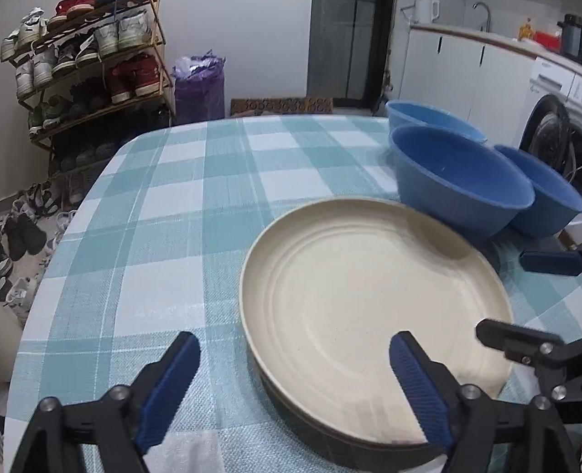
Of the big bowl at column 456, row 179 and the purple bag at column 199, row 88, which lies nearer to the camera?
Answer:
The big bowl.
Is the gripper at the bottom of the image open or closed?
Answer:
The gripper is open.
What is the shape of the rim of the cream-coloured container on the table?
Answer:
The rim is round.
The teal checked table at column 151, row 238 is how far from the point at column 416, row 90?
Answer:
209.8 centimeters.
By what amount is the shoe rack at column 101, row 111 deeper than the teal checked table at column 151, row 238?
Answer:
57.2 centimeters.
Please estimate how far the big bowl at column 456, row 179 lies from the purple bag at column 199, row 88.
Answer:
87.2 centimeters.
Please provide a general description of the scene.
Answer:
A table with a teal and white checked covering holds a large cream-coloured basin and several blue bowls. Black mechanical gripper parts are visible along the lower and right edges of the view. In the background there are shoes on a rack, a purple bag, and white cabinets beneath a counter.
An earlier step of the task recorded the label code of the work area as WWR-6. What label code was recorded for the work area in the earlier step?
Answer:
The recorded label code was WWR-6.
